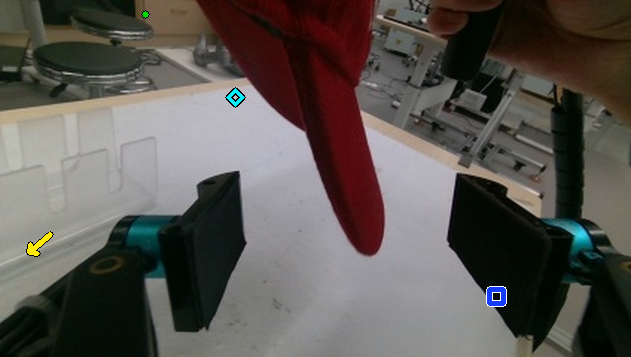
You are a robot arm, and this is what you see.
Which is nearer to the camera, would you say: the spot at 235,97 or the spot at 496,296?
spot at 496,296

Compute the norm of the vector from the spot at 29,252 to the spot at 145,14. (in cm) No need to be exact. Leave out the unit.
273

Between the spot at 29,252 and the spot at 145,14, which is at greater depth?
spot at 145,14

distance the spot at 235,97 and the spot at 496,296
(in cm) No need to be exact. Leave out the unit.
52

